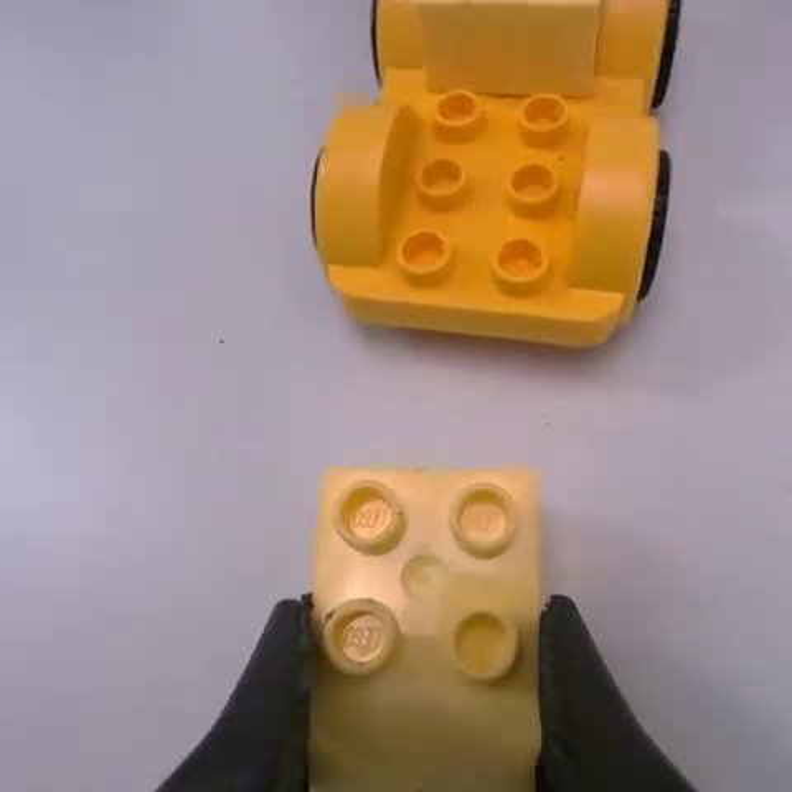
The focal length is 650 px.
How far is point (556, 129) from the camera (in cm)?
11.6
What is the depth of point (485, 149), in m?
0.12
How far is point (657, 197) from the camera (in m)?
0.10
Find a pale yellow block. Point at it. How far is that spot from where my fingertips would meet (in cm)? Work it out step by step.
Where the fingertips would meet: at (429, 641), depth ~ 9.5 cm
Pale yellow block: at (512, 48), depth ~ 11.5 cm
Forward = object depth - fingertip depth = 11.5 - 9.5 = 2.0 cm
Right of the fingertips ~ 1.5 cm
Down from the fingertips ~ -9.8 cm
Straight-line distance = sqrt(forward**2 + right**2 + down**2) = sqrt(2.0**2 + 1.5**2 + (-9.8)**2) = 10.1 cm
